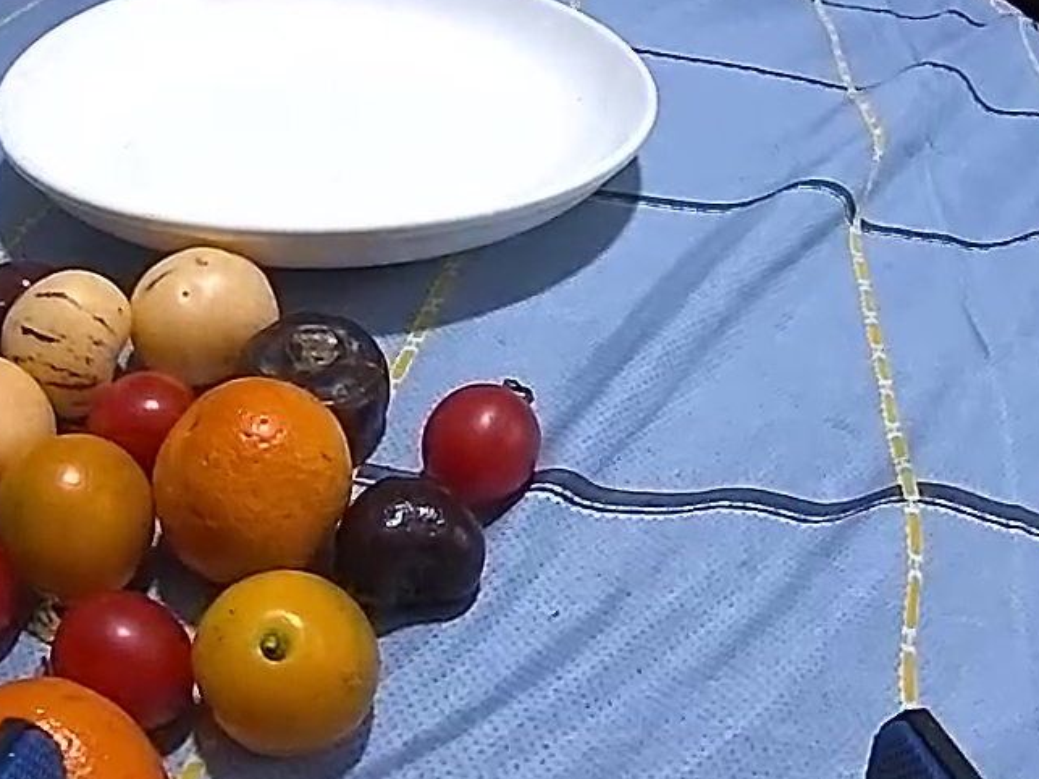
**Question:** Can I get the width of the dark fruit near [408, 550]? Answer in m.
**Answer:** I'd estimate 0.03 m.

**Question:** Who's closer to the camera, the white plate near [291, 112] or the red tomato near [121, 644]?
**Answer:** Looks like the red tomato.

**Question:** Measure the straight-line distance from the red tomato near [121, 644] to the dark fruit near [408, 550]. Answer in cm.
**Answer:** Looks like 6 cm.

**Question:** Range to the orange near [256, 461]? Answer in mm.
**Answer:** 204 mm.

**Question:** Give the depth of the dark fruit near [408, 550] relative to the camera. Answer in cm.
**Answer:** 21 cm, roughly.

